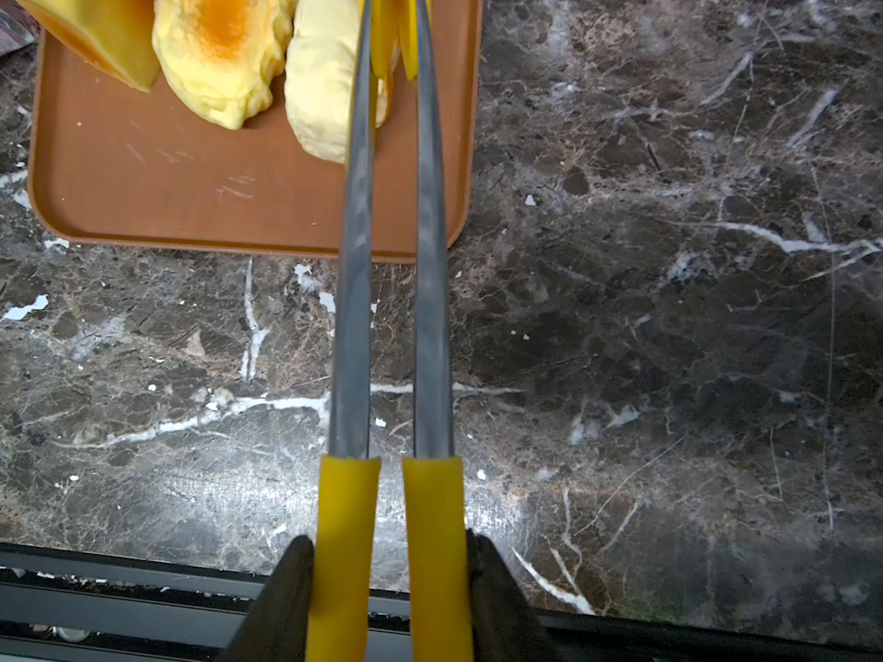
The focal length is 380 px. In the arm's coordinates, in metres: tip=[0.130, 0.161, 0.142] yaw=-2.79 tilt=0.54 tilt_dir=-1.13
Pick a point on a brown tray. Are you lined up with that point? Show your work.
Brown tray: at (141, 175)
Where the gripper would land: (388, 550)
Gap right in the image ≈ -0.164 m
Gap up in the image ≈ 0.154 m
Image right, in the arm's axes = (cos(yaw), sin(yaw)) = (cos(-2.79), sin(-2.79)) = (-0.939, -0.344)
Image up, in the arm's axes = (-sin(yaw), cos(yaw)) = (0.344, -0.939)
Move = gap right · image right + gap up · image up = -0.164 · (-0.939, -0.344) + 0.154 · (0.344, -0.939) = (0.207, -0.088) m
Target = tip + move = (0.130, 0.161) + (0.207, -0.088) = (0.337, 0.073) m
Length of the move = √(0.207² + (-0.088)²) = 0.225 m
Lined up (within 0.02 m)? 0.225 ≥ 0.02, so no
